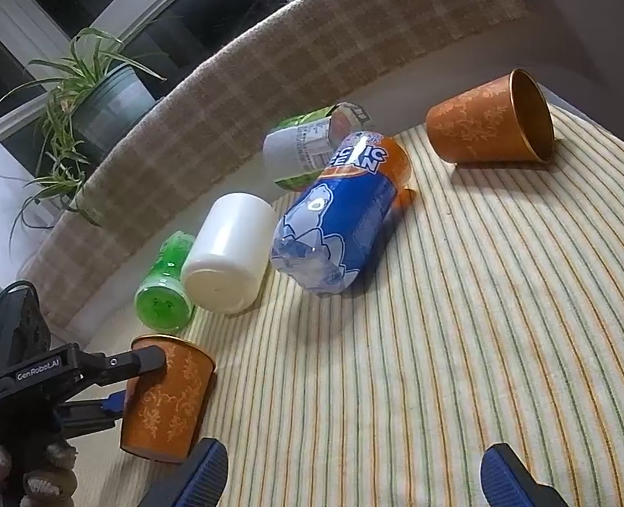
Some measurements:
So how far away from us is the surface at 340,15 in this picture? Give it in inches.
Maybe 14.5 inches.
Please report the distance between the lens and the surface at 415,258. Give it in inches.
10.1 inches.
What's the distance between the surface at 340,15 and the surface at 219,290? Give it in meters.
My estimate is 0.325 meters.
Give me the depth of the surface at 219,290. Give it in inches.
Maybe 12.7 inches.
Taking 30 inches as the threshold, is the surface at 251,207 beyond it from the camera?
No
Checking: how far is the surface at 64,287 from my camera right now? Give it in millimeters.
Depth: 596 millimeters.
